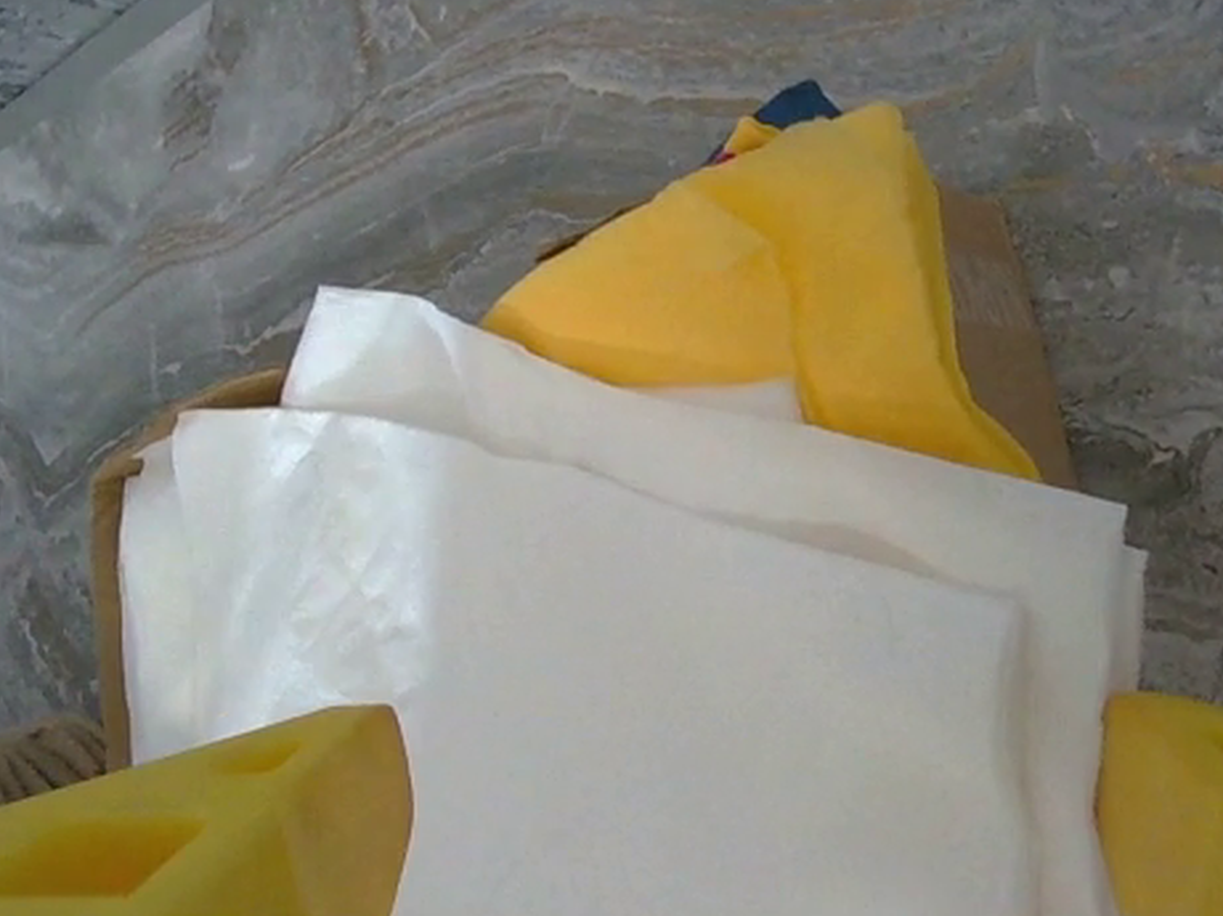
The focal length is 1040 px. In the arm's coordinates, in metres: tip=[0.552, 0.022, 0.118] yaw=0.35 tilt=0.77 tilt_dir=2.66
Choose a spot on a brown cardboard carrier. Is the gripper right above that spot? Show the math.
Brown cardboard carrier: pixel (998, 343)
Where the gripper would land: (874, 694)
Offset right in the image ≈ 0.001 m
Offset up in the image ≈ 0.042 m
Image right, in the arm's axes = (cos(yaw), sin(yaw)) = (cos(0.35), sin(0.35)) = (0.939, 0.343)
Image up, in the arm's axes = (-sin(yaw), cos(yaw)) = (-0.343, 0.939)
Move = offset right · image right + offset up · image up = 0.001 · (0.939, 0.343) + 0.042 · (-0.343, 0.939) = (-0.013, 0.040) m
Goal = tip + move = (0.552, 0.022) + (-0.013, 0.040) = (0.539, 0.062) m
Distance to move = √((-0.013)² + 0.040²) = 0.042 m
Lined up (within 0.02 m)? 0.042 ≥ 0.02, so no
